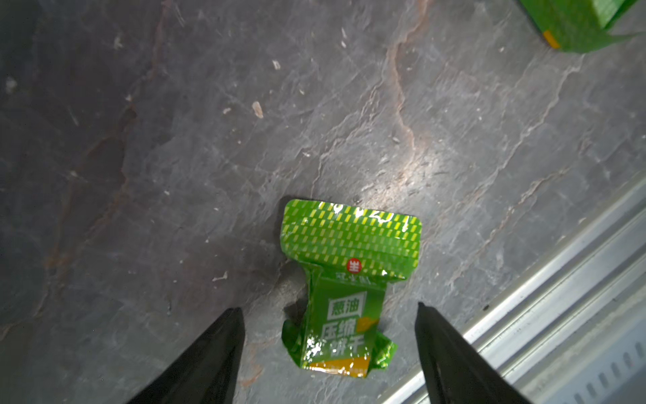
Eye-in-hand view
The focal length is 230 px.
Relative to where the gripper currently aims, the green packet seen at 355,247 lies 0.5 inches to the right and 0.8 inches up.
